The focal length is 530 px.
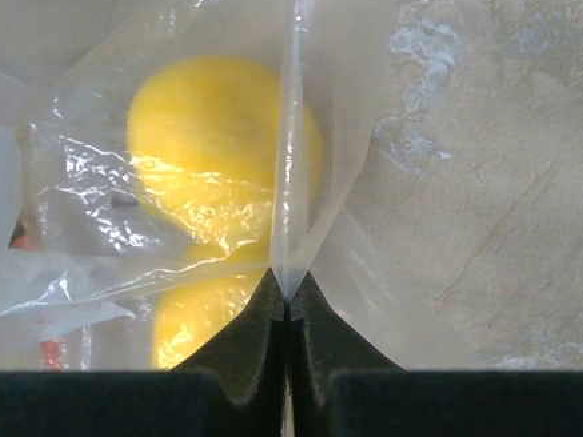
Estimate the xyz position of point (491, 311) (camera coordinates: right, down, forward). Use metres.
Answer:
(0.084, 0.039, 0.220)

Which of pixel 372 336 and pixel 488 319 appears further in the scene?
pixel 372 336

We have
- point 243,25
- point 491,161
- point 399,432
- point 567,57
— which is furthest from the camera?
point 243,25

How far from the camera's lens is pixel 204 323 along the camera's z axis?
0.202m

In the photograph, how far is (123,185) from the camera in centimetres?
21.2

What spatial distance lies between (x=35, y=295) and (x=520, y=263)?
19.5cm

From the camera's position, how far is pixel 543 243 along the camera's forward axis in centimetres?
20.4

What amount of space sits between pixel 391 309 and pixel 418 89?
0.099 metres

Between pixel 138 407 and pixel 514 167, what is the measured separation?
0.195 metres

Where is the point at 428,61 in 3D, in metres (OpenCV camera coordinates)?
(0.053, -0.061, 0.202)

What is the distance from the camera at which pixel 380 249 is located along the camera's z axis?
0.233 m

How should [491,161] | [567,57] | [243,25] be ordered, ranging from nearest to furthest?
[567,57] → [491,161] → [243,25]

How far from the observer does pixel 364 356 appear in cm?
8.4

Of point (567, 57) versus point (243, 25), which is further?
point (243, 25)

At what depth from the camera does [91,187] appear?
0.716ft

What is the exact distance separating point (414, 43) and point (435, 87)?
19mm

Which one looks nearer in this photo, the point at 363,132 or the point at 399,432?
the point at 399,432

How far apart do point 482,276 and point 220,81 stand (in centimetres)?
13.2

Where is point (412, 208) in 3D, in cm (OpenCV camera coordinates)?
(5.1, -0.4, 22.2)

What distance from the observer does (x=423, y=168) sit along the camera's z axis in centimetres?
21.5

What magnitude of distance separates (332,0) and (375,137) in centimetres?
5.8

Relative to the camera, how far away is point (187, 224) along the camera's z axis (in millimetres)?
202

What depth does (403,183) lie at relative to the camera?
0.220 metres
